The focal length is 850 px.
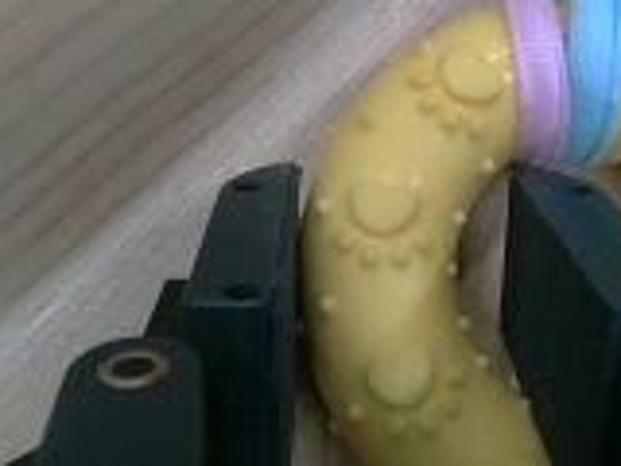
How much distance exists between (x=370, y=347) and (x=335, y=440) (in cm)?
3.2

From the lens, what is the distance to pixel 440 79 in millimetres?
85

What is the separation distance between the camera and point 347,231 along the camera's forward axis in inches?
3.31

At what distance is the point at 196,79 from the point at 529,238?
5.4cm

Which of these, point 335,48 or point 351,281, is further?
point 335,48

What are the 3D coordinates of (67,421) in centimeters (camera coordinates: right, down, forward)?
(-1.8, 1.4, 6.4)

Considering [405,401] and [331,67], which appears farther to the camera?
[331,67]

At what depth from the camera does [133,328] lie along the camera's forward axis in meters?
0.112

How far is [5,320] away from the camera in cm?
11.1

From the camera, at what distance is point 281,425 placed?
75 mm

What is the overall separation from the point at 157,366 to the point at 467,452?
3.1 centimetres

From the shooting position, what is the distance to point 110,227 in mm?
113

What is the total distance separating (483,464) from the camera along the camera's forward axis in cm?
8.1

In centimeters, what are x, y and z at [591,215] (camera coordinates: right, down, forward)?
(2.7, -0.2, 8.1)

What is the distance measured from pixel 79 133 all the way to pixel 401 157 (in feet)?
0.169

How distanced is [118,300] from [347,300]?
0.041 m

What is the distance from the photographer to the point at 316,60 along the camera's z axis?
0.388 ft

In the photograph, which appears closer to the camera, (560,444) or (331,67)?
(560,444)

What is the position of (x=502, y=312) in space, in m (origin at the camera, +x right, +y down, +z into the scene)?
(0.021, 0.009, 0.093)

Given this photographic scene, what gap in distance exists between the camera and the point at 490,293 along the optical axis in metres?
0.099

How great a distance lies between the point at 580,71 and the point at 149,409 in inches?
2.09
